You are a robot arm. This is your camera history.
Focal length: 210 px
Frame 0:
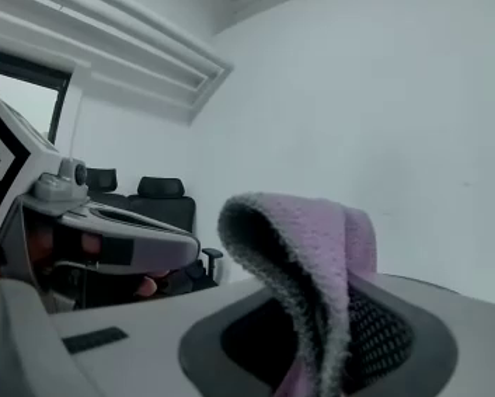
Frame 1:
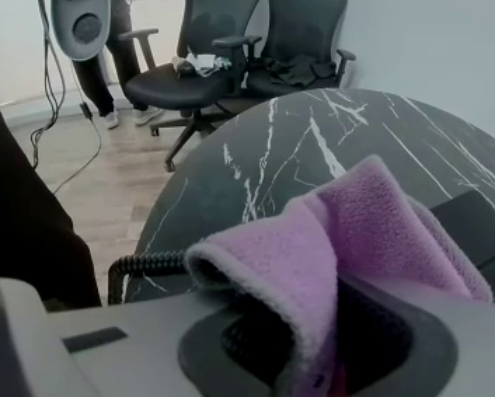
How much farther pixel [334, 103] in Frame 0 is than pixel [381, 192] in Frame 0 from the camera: 15 cm.
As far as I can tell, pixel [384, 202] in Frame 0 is 82 cm from the camera.
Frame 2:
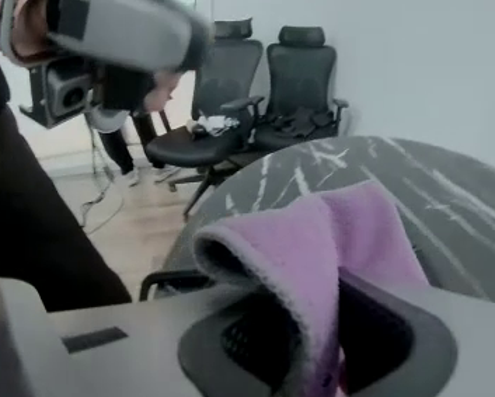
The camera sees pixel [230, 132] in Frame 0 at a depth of 154 cm.
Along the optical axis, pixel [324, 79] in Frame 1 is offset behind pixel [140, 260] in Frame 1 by 87 cm.
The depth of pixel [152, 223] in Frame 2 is 142 cm.
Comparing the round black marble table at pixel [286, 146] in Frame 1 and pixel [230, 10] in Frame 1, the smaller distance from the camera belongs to the round black marble table at pixel [286, 146] in Frame 1.
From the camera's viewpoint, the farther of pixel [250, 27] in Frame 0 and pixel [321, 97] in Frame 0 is pixel [250, 27] in Frame 0.
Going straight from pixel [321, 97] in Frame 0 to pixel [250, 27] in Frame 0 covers 106 cm.
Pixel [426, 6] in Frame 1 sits 41 cm from the camera.
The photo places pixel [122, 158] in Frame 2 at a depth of 169 cm.
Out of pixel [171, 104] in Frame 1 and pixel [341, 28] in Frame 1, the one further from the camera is pixel [341, 28] in Frame 1.
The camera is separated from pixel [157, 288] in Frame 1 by 17 cm.
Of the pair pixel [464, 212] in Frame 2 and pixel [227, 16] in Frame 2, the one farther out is pixel [227, 16] in Frame 2.
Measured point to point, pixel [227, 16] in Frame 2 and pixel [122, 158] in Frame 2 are 134 cm apart.
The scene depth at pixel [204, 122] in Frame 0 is 179 cm.
